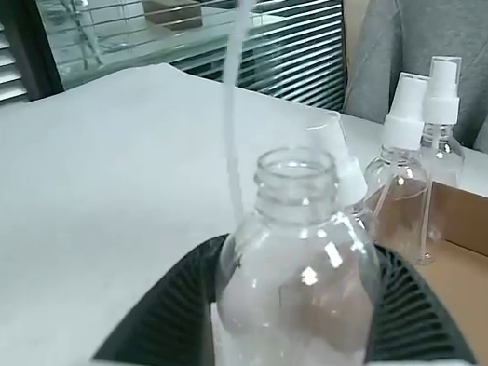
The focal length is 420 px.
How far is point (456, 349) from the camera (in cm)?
8.3
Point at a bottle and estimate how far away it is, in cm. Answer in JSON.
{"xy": [397, 178], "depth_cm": 24.6}
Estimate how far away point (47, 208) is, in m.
0.41
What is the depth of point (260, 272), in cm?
10.9
